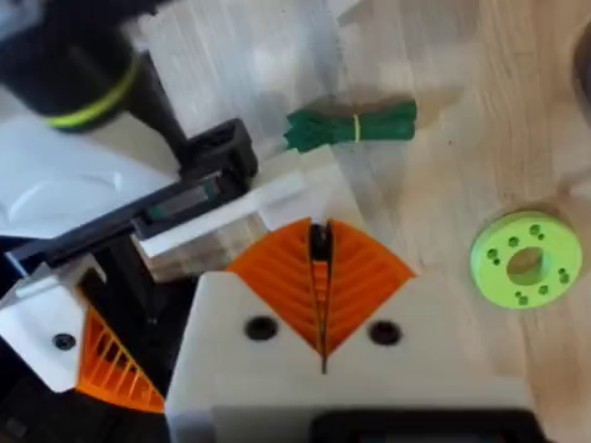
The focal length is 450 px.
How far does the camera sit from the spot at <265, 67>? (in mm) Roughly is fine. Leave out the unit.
337
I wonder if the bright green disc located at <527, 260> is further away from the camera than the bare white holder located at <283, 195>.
yes
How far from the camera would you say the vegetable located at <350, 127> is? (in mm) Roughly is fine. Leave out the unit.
328
